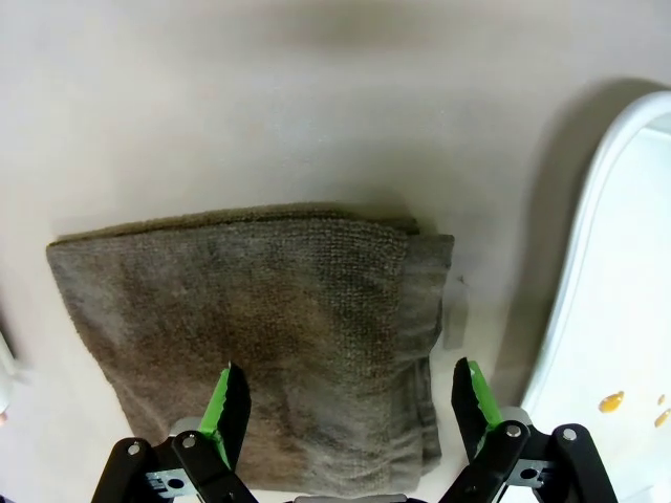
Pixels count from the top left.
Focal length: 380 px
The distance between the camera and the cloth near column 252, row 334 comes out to 14 cm.
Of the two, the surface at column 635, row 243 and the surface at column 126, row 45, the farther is the surface at column 635, row 243.
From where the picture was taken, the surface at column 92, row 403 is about 18 cm away.
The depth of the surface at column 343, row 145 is 12 cm.
